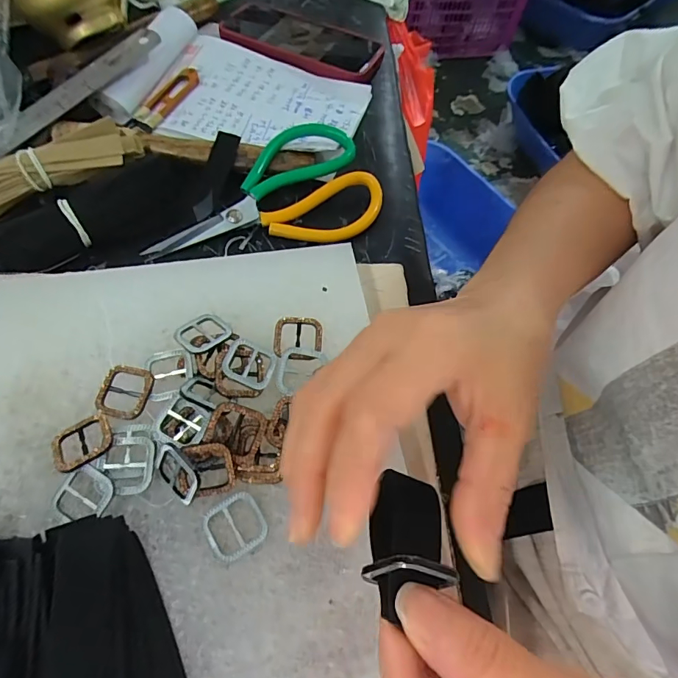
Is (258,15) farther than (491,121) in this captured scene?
No

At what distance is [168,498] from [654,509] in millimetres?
250

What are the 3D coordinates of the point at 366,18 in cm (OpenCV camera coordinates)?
(3.3, -38.2, 52.8)

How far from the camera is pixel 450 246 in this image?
1313mm

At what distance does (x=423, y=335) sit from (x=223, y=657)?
16.8 centimetres

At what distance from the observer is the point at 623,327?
0.792 ft

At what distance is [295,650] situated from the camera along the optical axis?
0.198 meters

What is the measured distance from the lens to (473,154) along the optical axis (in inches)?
63.17

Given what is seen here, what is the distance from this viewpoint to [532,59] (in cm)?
214.4

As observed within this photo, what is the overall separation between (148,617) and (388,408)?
156 mm

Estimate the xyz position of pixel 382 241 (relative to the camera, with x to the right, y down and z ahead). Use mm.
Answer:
(35, -79, 359)

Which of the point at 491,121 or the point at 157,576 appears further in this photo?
the point at 491,121

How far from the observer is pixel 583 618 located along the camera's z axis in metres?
0.296

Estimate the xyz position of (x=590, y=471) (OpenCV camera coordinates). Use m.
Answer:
(0.150, 0.079, 0.263)

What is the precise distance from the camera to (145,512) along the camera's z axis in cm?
22.1

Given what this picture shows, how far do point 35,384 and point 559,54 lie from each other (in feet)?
8.763

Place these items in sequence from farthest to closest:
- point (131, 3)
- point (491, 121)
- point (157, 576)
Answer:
point (491, 121) → point (131, 3) → point (157, 576)

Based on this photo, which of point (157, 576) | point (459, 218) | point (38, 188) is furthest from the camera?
point (459, 218)

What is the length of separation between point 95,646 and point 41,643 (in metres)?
0.020

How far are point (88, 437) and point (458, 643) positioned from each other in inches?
7.93

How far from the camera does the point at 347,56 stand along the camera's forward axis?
478 mm

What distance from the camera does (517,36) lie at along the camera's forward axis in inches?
80.61

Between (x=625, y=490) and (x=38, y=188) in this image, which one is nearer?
(x=625, y=490)
